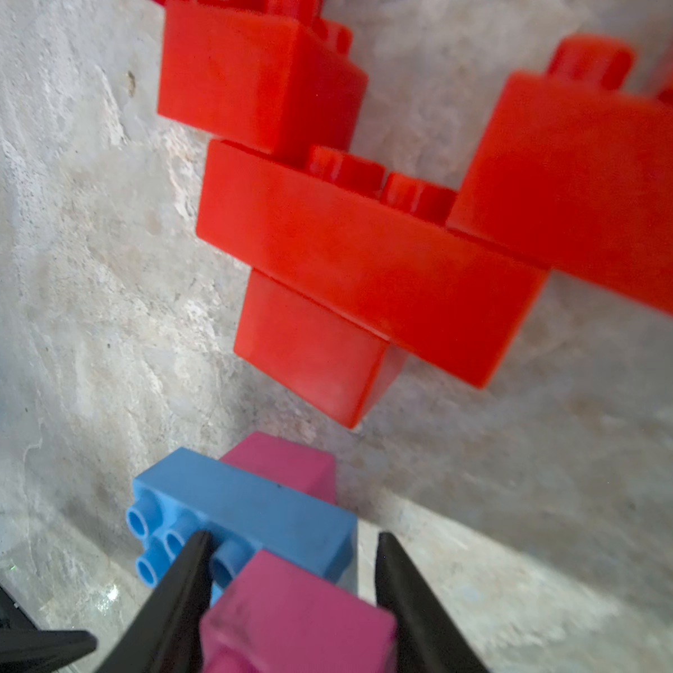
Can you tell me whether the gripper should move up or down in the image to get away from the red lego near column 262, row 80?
down
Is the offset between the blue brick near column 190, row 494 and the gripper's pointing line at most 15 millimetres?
no
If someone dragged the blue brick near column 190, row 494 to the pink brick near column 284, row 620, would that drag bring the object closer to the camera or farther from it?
closer
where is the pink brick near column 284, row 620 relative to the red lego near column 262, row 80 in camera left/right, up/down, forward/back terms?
right: 4 millimetres / down: 90 millimetres / forward: 2 millimetres
